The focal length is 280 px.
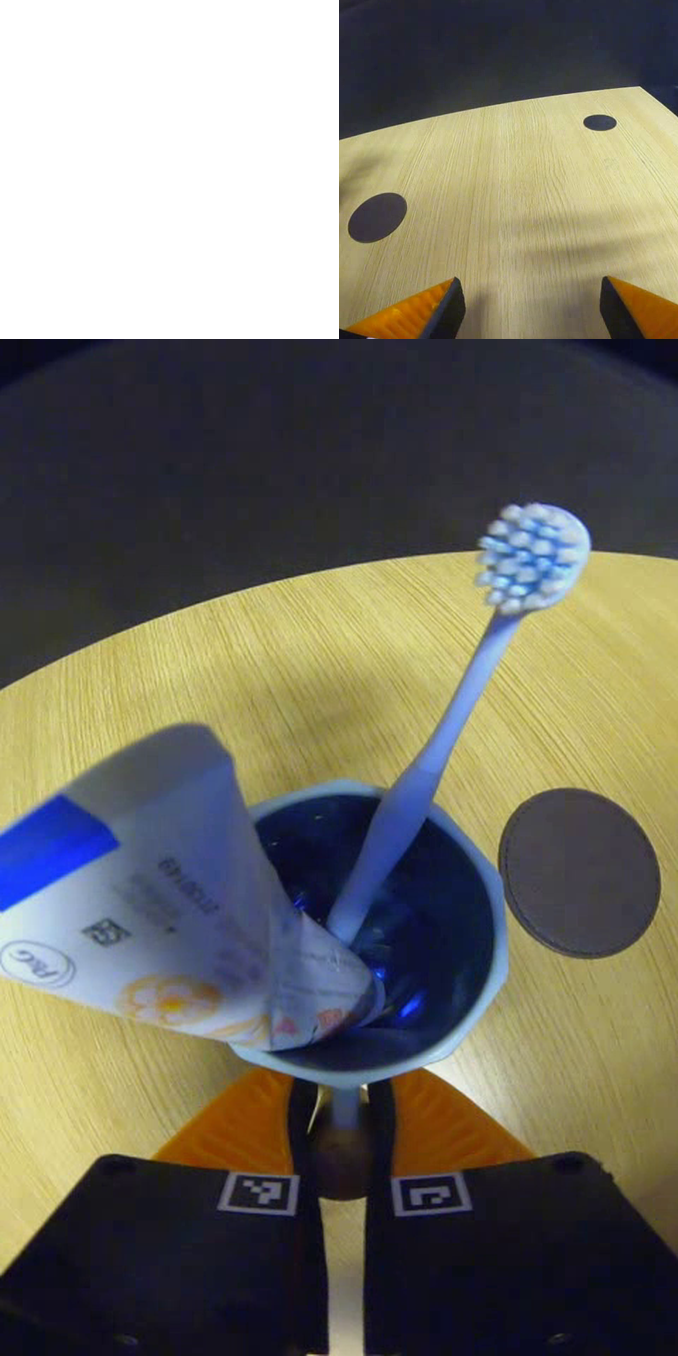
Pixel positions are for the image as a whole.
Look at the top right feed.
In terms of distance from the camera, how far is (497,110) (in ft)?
1.806

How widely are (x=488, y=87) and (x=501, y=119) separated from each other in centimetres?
7.7

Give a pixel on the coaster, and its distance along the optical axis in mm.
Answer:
(377, 216), 340 mm

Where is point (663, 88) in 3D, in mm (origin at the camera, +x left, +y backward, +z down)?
(-333, -492, -202)

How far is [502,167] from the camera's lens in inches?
14.89

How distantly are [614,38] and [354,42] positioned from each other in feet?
1.600

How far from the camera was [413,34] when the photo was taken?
40.5 centimetres

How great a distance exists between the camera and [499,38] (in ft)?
1.382

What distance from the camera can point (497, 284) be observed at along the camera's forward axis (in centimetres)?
22.6

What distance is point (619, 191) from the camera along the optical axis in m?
0.291

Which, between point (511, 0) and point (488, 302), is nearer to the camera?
point (488, 302)

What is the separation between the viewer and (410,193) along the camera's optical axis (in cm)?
37.1

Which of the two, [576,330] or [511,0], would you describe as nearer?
[576,330]

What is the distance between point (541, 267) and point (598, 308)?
0.069 metres

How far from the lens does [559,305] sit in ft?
0.645

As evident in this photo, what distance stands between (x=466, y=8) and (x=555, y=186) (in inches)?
14.13

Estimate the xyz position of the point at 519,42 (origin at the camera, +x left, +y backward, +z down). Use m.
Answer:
(-0.015, -0.430, -0.254)

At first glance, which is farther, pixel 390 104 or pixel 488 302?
pixel 390 104
